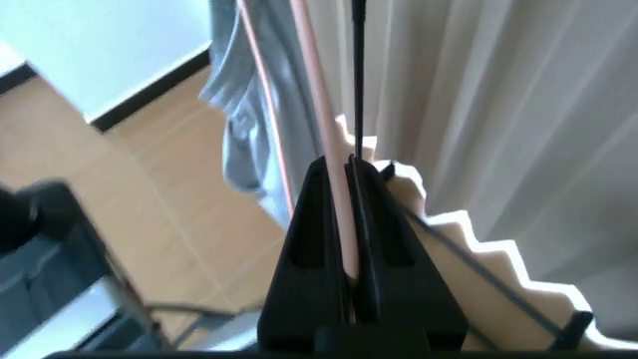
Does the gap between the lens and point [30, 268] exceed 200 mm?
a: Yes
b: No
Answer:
a
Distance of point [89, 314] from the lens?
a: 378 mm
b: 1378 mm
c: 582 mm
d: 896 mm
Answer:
a
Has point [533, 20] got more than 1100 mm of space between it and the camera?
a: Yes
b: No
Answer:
b
